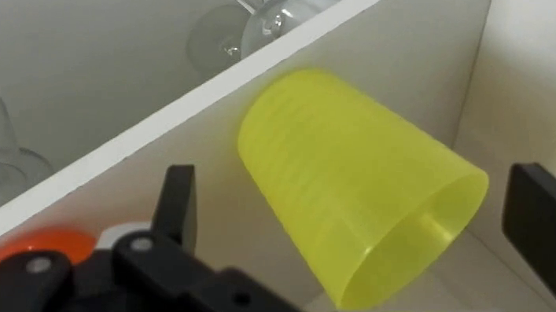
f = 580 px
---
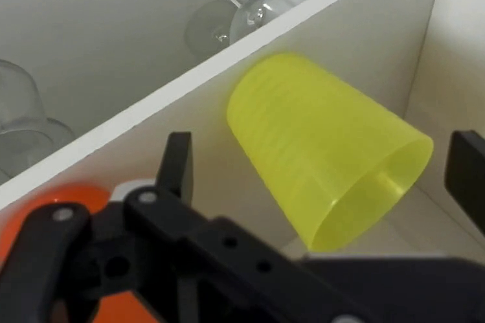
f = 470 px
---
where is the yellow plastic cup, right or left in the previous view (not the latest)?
Right

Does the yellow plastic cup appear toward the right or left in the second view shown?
Right

